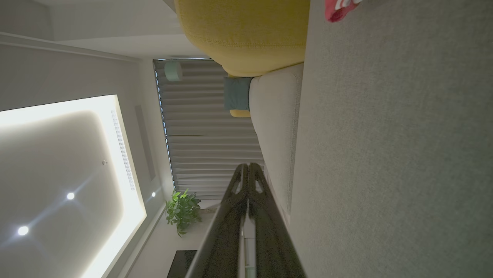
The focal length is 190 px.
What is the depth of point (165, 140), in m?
3.872
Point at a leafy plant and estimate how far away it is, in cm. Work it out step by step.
Location: (182, 210)
Endpoints: (166, 213), (198, 211)
Apparent size = √((198 - 166)² + (213 - 211)²) = 32 px
True size ≈ 59.8 cm
Depth = focal length × true size / apparent size = 190 × 59.8 / 32 = 355.1 cm
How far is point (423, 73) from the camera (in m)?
0.122
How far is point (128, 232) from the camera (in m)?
3.169
